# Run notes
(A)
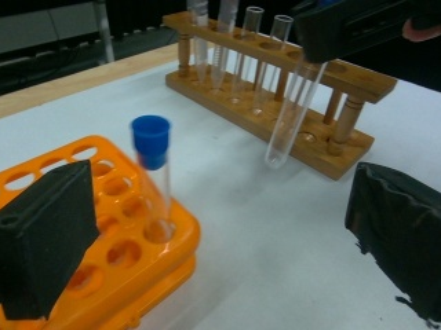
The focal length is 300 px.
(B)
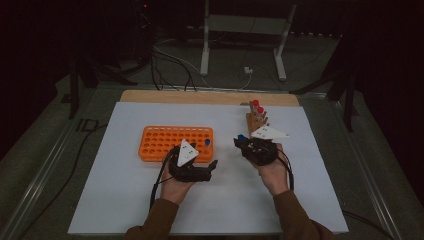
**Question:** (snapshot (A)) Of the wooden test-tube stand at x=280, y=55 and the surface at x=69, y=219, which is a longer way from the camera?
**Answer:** The wooden test-tube stand at x=280, y=55

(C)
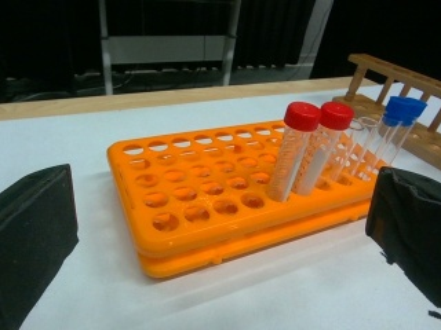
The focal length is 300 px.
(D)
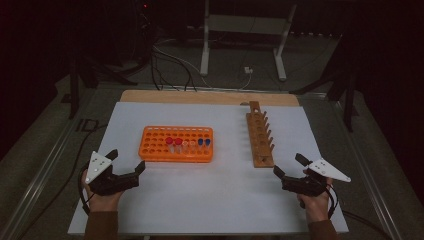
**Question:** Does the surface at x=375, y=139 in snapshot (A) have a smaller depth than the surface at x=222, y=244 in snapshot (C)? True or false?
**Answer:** False

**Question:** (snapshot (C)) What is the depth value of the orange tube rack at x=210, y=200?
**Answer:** About 8.6 inches

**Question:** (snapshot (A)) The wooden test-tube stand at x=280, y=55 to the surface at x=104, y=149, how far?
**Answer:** About 6.5 inches

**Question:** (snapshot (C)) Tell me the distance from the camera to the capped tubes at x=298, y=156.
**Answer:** About 8.2 inches

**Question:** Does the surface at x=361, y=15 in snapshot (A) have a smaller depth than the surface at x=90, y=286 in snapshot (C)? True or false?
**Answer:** True

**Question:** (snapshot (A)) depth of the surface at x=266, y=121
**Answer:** About 12.3 inches

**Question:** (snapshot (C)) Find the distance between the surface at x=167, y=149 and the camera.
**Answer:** About 10.4 inches

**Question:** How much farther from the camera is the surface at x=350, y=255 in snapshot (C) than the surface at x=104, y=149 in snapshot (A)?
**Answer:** 2.1 inches

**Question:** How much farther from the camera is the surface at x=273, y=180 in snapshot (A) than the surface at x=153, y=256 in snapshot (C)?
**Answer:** 3.2 inches

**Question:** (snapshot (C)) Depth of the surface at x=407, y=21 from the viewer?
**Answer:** About 46.2 inches

